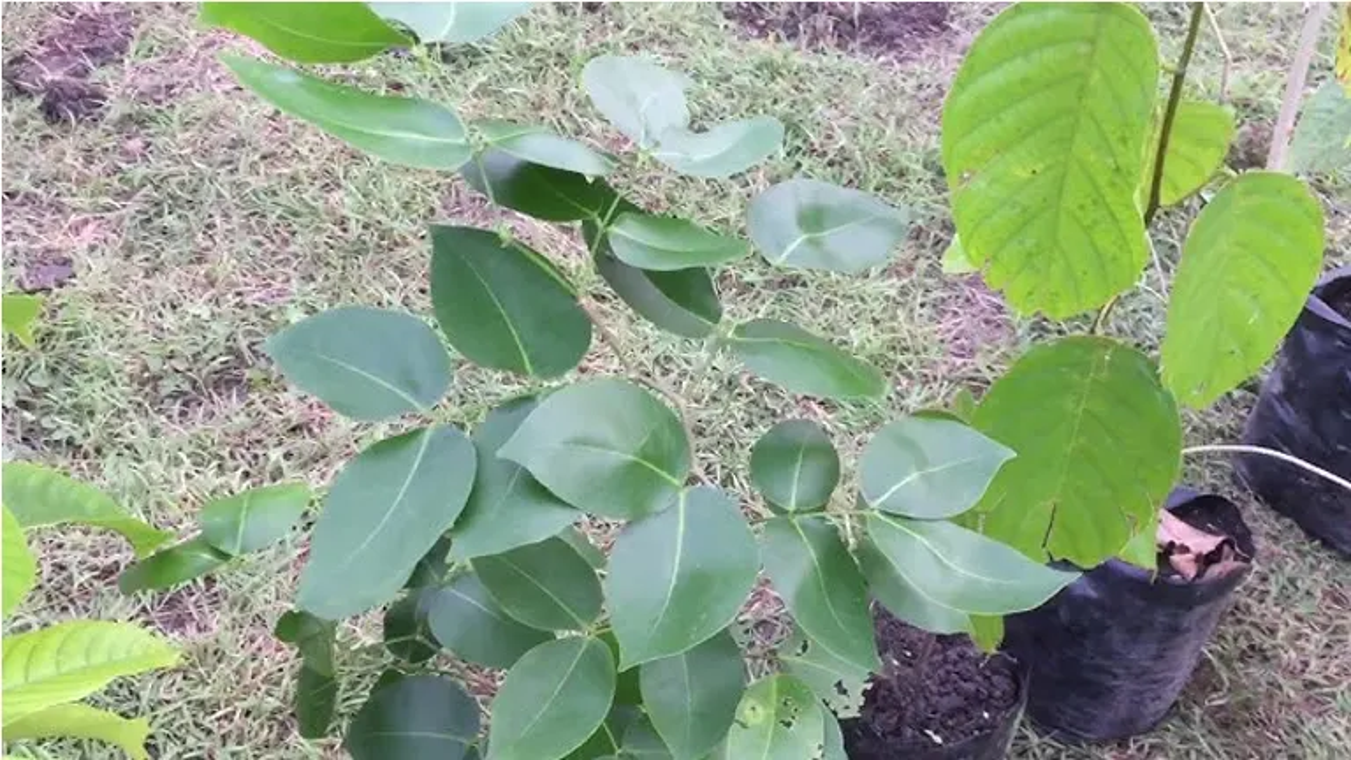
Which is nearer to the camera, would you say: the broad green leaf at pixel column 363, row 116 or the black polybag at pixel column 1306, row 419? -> The closer one is the broad green leaf.
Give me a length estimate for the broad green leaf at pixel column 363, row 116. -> I'd say 10.8 centimetres.
